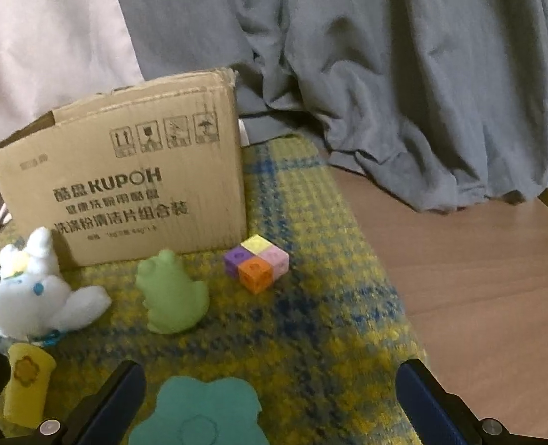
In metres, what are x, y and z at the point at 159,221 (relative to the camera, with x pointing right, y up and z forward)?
(-0.099, 0.003, 0.252)

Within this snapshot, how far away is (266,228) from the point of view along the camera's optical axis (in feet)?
1.020

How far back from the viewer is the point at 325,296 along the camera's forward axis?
0.233 m

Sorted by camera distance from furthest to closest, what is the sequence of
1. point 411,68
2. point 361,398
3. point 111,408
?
1. point 411,68
2. point 361,398
3. point 111,408

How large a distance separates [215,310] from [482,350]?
21.9 centimetres

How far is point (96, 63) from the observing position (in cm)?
36.8

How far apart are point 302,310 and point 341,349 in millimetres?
44

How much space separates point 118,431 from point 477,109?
0.511 m

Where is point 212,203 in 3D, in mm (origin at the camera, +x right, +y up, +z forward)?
(-51, 16, 250)

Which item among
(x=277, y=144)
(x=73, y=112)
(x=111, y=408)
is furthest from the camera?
(x=277, y=144)

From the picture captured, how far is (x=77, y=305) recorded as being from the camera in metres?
0.197

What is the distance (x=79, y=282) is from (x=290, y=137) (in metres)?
0.416

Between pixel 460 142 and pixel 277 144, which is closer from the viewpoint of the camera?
pixel 460 142

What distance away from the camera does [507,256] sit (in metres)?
0.283

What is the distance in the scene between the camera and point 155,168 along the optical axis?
0.731 ft

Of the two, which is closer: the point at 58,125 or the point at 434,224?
the point at 58,125

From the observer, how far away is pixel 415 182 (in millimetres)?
350

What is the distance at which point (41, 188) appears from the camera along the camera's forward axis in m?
0.209

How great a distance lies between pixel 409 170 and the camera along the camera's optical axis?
37.0 cm

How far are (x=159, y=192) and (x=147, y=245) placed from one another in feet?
0.195

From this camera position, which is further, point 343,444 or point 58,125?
point 58,125

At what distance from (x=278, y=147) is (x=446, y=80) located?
28.9cm

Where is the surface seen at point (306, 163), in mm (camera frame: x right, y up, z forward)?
(48, 89, 444)
